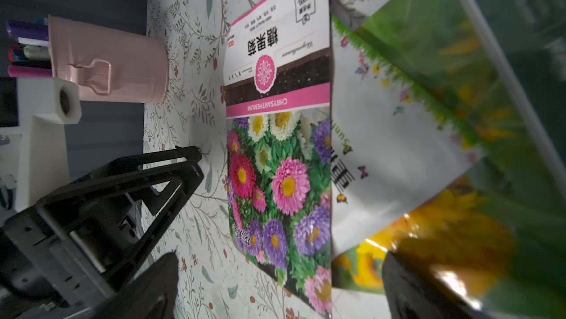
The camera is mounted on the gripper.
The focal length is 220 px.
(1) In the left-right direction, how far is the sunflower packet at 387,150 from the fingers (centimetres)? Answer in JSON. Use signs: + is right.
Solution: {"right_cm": 4.6}
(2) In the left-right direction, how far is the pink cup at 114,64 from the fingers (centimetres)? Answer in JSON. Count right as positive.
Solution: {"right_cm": -20.1}
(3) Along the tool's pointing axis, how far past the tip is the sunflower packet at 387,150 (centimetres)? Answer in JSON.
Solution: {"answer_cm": 2.6}
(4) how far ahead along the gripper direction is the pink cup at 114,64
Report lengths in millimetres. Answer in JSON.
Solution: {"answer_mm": 205}
